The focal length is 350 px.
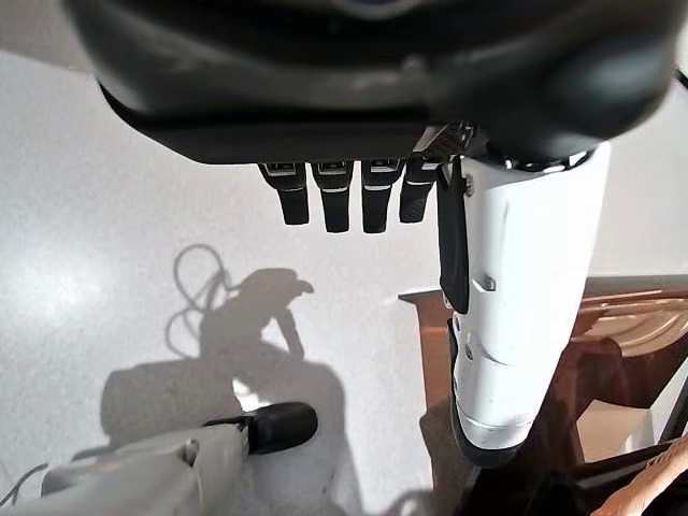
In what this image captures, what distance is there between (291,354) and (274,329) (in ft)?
0.164

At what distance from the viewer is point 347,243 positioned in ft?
2.160

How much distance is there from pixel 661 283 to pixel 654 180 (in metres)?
0.772

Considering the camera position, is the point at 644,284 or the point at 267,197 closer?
the point at 644,284

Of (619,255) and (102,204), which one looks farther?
(619,255)

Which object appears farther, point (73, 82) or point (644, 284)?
point (73, 82)

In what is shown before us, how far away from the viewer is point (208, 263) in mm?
586

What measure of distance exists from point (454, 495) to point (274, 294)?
0.450m

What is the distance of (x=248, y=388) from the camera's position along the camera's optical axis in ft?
1.803

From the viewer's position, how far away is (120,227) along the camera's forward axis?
0.568m

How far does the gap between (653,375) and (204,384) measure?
0.634 metres

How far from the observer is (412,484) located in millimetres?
572

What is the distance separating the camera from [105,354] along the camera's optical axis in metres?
0.516

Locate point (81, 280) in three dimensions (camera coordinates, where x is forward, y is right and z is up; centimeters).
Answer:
(53.4, -42.0, -4.0)

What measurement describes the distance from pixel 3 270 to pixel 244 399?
0.405 metres

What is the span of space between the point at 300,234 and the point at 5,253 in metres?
0.442

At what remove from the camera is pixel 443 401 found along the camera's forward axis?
618 mm

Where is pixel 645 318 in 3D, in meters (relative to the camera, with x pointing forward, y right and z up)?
(0.426, 0.356, -0.079)

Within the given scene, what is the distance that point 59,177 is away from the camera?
1.856 ft

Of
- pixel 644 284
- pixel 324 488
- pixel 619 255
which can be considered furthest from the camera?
pixel 619 255

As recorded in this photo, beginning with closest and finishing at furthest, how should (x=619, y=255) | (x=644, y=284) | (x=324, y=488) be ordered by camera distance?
(x=644, y=284) → (x=324, y=488) → (x=619, y=255)

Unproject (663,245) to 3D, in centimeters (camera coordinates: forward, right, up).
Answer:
(89.8, 79.8, 2.2)

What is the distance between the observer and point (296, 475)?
0.533 meters
